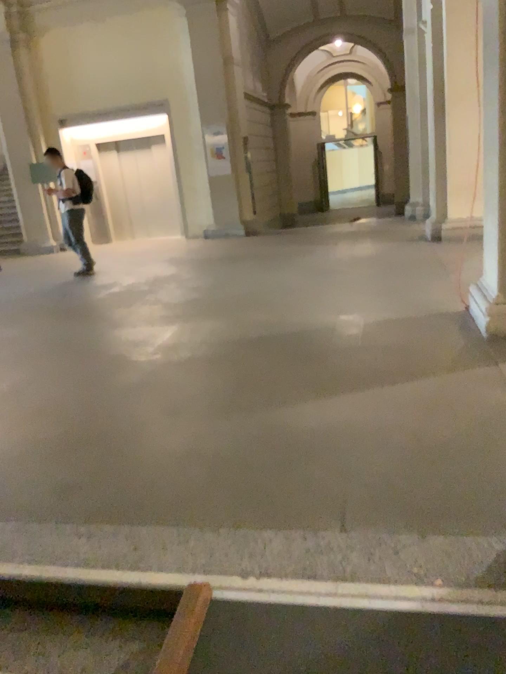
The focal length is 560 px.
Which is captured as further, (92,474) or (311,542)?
(92,474)

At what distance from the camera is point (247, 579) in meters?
1.80

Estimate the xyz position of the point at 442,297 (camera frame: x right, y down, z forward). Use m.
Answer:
(1.62, -0.27, 4.79)

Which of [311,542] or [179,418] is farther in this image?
[179,418]

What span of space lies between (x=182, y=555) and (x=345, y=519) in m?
0.60

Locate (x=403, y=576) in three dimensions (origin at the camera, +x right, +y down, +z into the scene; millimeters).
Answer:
(466, 761, 1736)

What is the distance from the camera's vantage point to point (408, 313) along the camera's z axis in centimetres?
448

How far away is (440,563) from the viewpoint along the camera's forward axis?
1.77 meters

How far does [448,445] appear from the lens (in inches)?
97.3

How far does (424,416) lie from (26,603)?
6.23ft

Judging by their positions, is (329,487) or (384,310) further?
(384,310)

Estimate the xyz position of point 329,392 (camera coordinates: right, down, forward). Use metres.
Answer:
(0.44, 0.36, 3.19)

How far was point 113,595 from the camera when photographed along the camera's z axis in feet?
6.36

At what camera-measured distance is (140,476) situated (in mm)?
2523

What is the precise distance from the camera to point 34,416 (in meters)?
3.33

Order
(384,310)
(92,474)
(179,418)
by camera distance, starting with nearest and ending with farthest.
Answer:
(92,474) → (179,418) → (384,310)

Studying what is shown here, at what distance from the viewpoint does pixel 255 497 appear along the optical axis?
7.40ft

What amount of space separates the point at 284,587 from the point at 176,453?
3.56 ft

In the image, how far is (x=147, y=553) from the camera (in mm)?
1996

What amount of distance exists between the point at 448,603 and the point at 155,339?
11.0ft

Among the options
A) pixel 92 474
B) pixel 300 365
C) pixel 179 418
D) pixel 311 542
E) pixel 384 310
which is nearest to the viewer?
pixel 311 542

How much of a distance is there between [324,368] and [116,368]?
1.50 m

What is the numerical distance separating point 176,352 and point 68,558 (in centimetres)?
230
